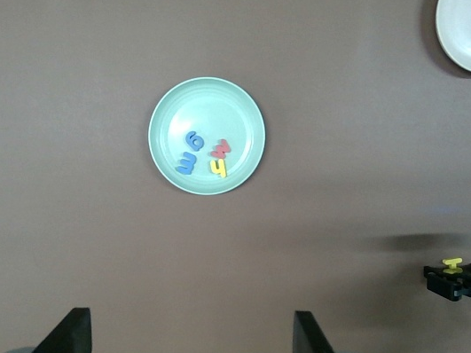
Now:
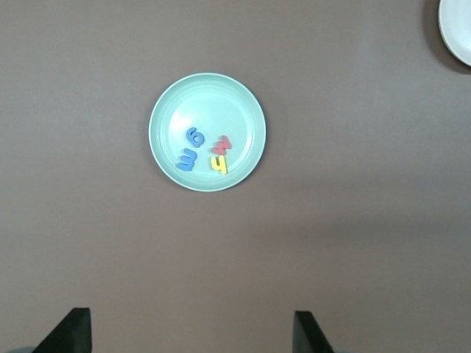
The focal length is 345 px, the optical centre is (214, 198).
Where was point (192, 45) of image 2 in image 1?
[191, 50]
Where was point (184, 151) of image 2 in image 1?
[184, 154]
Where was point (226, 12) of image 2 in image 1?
[225, 17]
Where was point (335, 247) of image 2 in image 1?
[334, 250]
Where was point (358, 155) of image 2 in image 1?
[357, 158]
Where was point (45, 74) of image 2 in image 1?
[46, 78]
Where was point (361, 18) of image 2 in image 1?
[359, 22]
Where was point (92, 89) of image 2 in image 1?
[92, 93]
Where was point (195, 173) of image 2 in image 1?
[195, 176]
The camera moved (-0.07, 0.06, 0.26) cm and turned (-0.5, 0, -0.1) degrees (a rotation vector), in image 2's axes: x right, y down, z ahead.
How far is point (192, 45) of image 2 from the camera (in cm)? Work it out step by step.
In image 1: (191, 50)
Lens distortion: small
Corrected for the turn = (191, 50) rotated by (0.5, 0, 0.1) degrees = (191, 46)
Shift in x = 191 − 192 = -1 px, too small to triangulate
Depth ≈ 58.2 cm
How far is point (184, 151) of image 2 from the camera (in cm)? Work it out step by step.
In image 1: (184, 154)
Lens distortion: small
Corrected for the turn = (184, 154) rotated by (0.5, 0, 0.1) degrees = (184, 151)
Shift in x = 184 − 184 = 0 px, too small to triangulate
Depth ≈ 60.6 cm
